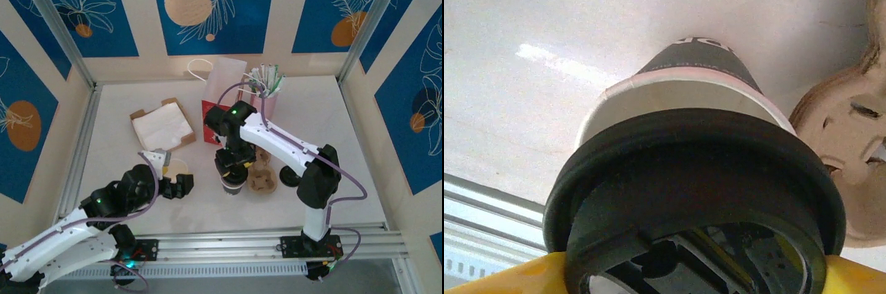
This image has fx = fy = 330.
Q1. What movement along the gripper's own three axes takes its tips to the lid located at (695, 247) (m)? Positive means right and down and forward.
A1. (-0.001, -0.017, -0.009)

